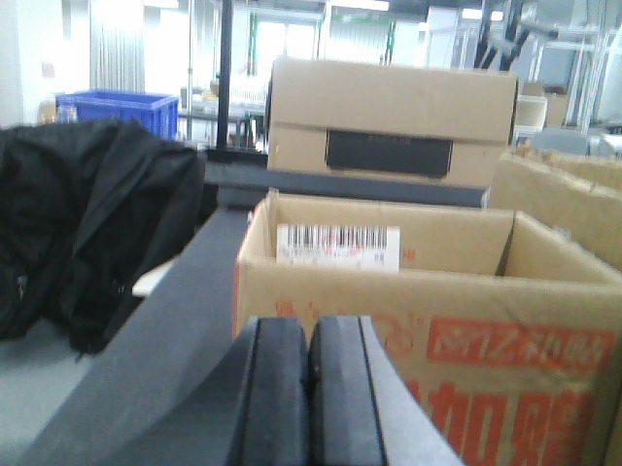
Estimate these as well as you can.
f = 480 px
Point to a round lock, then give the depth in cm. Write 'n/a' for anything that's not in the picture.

n/a

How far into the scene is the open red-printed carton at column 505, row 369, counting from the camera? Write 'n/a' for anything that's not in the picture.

24.4 centimeters, roughly.

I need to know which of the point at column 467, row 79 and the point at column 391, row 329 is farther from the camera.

The point at column 467, row 79 lies farther out.

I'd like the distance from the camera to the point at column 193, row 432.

Roughly 6.7 centimeters.

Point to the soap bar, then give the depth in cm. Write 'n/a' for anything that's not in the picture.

n/a

